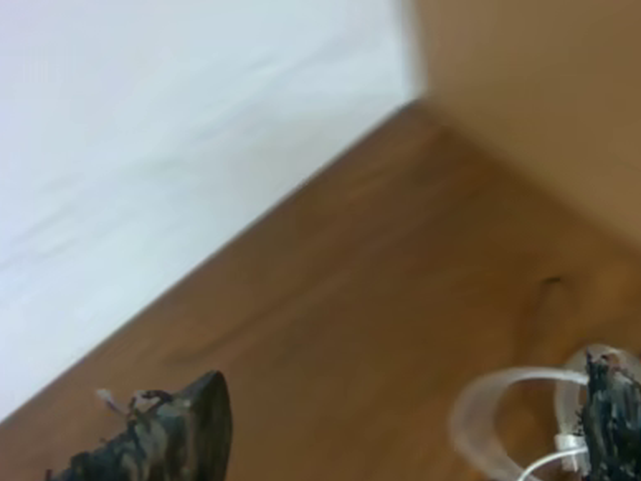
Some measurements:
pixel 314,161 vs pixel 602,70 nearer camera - Pixel 602,70.
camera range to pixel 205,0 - 0.42 m.
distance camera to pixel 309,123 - 0.55 m.
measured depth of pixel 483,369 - 0.45 m.
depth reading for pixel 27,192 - 0.43 m.
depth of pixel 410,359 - 0.47 m.
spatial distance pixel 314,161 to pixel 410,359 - 0.24 m.
